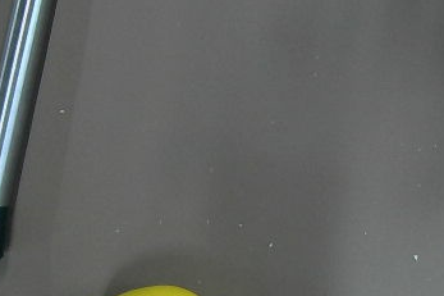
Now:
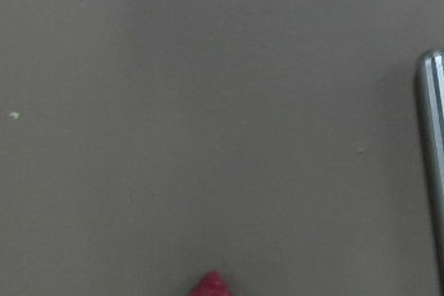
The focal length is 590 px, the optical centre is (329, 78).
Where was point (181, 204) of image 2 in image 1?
out of view
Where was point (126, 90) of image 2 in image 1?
out of view
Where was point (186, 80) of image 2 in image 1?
out of view
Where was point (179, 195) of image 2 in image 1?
out of view
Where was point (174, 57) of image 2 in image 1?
out of view
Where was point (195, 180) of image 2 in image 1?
out of view
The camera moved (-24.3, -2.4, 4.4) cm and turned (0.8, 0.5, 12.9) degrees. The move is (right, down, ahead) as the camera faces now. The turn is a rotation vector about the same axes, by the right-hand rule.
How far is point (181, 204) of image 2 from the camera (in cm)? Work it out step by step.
Same point in image 1: out of view, so can't triangulate
Estimated depth ~ 36.2 cm
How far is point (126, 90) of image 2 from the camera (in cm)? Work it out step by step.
Same point in image 1: out of view, so can't triangulate
Estimated depth ~ 37.2 cm
